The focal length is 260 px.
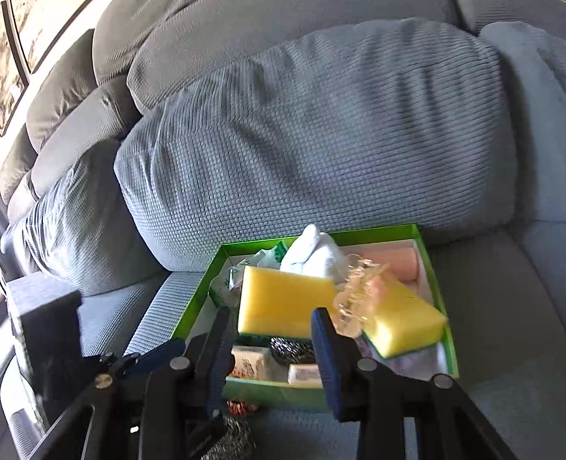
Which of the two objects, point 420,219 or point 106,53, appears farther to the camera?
point 106,53

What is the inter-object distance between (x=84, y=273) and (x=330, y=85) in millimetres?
638

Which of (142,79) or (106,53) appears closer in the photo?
(142,79)

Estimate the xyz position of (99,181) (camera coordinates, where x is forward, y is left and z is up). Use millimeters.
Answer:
(426, 364, 105)

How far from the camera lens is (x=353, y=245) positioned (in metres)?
0.327

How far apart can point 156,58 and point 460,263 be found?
65.1cm

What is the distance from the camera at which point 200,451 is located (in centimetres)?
9.5

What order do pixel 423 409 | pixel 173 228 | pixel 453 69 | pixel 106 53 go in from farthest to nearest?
pixel 106 53
pixel 173 228
pixel 453 69
pixel 423 409

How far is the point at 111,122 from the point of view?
1.658 feet

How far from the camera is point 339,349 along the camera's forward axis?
0.280 ft

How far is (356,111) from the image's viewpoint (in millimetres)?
276

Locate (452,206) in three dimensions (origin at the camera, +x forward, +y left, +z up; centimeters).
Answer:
(27.9, -21.2, 3.4)

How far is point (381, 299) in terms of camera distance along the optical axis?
21.1cm

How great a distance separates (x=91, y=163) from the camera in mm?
415

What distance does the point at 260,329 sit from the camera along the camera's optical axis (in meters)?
0.210

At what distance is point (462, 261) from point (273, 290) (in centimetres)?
26.9

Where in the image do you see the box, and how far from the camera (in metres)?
[284,394], 0.187 metres

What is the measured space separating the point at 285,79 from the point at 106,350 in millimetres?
542
